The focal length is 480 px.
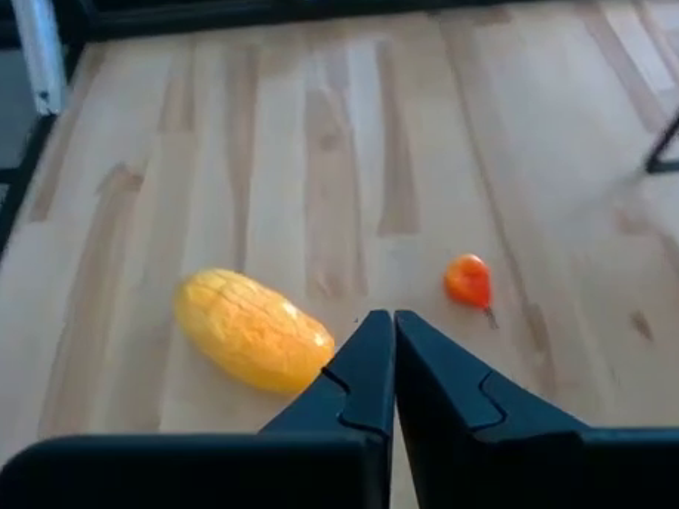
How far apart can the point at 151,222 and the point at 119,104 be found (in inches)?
6.14

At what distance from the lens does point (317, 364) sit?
0.26 m

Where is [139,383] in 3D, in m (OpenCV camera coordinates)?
(-0.125, 0.081, 0.306)

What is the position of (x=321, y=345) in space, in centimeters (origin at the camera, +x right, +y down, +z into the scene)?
(-0.9, 4.9, 26.2)

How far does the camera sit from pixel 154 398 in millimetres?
301

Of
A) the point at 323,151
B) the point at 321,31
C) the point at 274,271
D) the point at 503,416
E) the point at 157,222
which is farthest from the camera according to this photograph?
the point at 321,31

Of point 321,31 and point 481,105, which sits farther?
point 321,31

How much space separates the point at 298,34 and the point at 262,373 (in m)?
0.38

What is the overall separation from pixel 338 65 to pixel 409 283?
0.812 ft

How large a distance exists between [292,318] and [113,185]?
0.23 metres

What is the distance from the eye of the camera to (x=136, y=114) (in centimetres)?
44.9

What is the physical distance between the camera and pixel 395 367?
0.279 feet

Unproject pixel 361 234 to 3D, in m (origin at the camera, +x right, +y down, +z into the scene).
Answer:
(0.017, -0.015, 0.355)

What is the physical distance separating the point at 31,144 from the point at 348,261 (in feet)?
1.03

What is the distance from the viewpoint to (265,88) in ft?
1.50

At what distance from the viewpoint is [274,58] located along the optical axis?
1.572 feet

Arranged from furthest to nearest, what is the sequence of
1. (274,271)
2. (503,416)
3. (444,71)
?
(444,71) → (274,271) → (503,416)

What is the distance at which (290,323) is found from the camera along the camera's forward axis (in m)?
0.27

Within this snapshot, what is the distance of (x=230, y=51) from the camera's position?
0.49 meters

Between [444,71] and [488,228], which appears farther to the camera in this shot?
[444,71]

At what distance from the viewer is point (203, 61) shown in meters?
0.49

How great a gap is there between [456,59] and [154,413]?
15.51 inches

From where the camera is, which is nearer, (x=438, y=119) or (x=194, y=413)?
(x=194, y=413)
